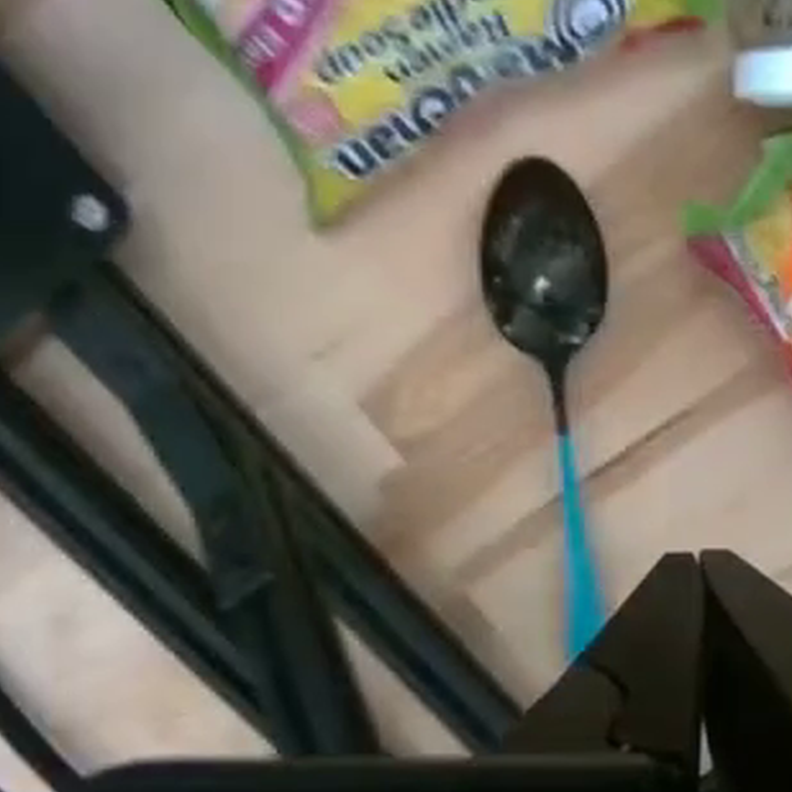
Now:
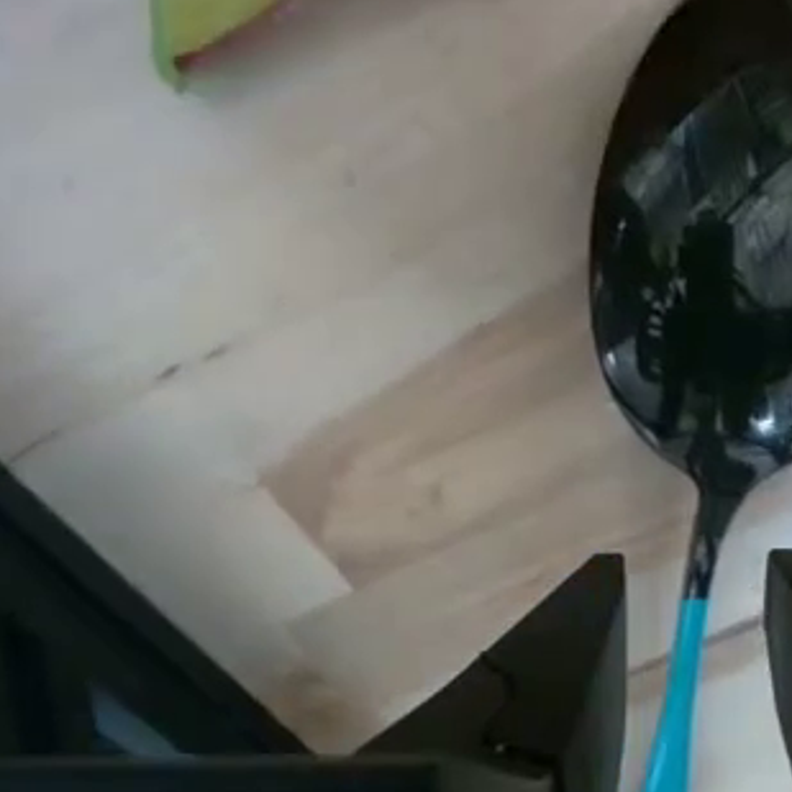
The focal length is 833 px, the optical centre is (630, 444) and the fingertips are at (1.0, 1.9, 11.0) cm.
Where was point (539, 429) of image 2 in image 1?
[480, 363]
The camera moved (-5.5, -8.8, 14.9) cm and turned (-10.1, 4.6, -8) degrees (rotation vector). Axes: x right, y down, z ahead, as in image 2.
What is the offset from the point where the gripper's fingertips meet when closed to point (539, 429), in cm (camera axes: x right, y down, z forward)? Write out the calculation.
Match in image 1: (480, 363)
Lens distortion: small
With the camera's turn undone = (480, 363) rotated by (10.1, -4.6, 8) degrees = (427, 182)
Parallax in y = 182 - 429 = -247 px
Pixels from centre = 182 - 444 = -262 px
Depth = (focal length * move down - pixels from centre * move ahead) / parallax = (833 * (-8.8) - (-262) * 14.9) / (-247) = (-7330.4 - (-3903.8)) / (-247) = -3426.6 / (-247) = 13.9 cm
Right of the camera = (x - centre x) * depth / focal length = (539 - 630) * 13.9 / 833 = -1.5 cm
Down from the camera = (y - centre y) * depth / focal length = (429 - 444) * 13.9 / 833 = -0.3 cm
From the fingertips = (right, down, depth) - fingertips = (-1.5, -0.3, 13.9) - (1.0, 1.9, 11.0) = (-2.5, -2.2, 2.9) cm
Between the fingers? no
